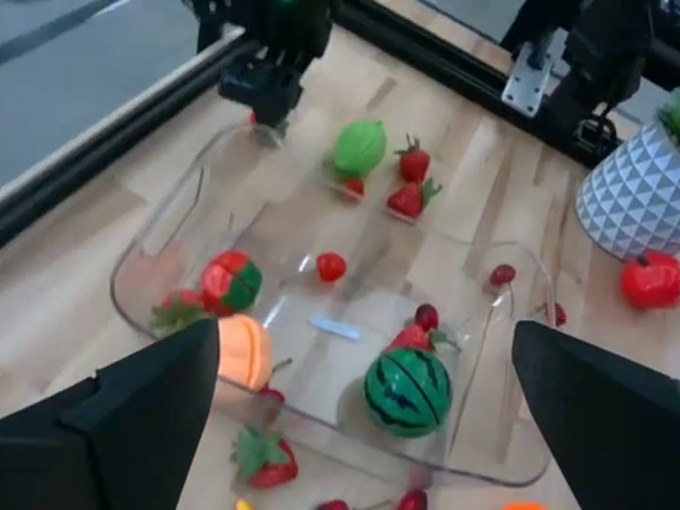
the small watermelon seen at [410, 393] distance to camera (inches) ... 12
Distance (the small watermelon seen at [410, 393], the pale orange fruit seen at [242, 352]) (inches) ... 4
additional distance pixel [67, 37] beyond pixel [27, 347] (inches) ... 54
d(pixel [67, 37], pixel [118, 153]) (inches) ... 66
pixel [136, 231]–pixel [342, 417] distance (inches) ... 9
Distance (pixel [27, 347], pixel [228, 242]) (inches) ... 6
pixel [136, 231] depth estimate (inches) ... 14
